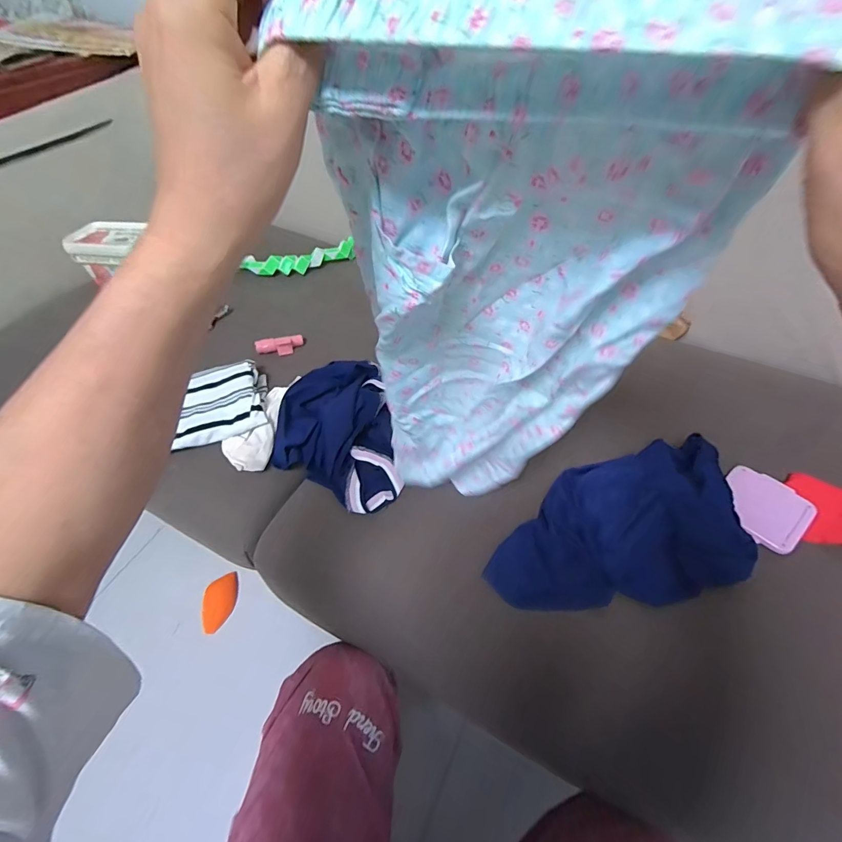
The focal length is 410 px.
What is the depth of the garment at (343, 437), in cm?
65.4
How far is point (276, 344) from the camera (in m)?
0.778
